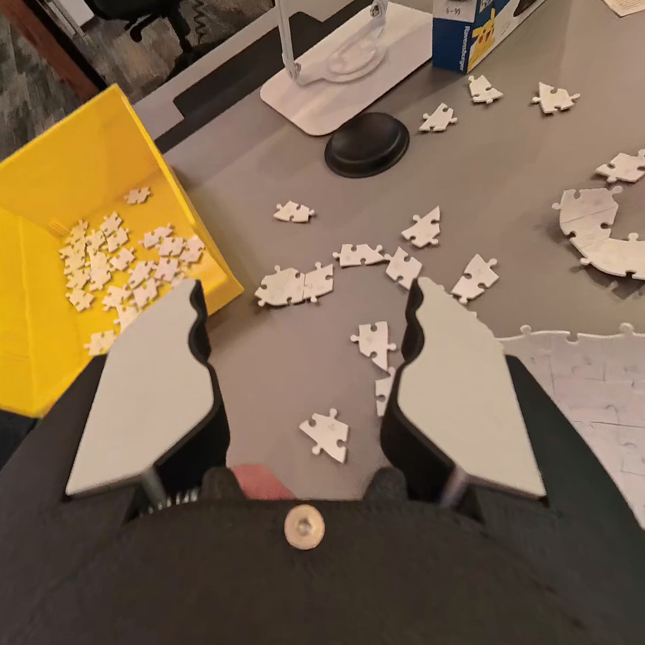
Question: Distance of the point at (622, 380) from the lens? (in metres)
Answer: 0.194 metres

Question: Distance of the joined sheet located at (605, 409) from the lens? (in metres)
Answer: 0.201 metres

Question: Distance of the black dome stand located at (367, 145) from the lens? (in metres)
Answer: 0.329 metres

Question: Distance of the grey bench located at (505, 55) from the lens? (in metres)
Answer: 0.343 metres

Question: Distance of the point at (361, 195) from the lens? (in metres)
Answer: 0.323 metres

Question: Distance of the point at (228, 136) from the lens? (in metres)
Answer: 0.417 metres

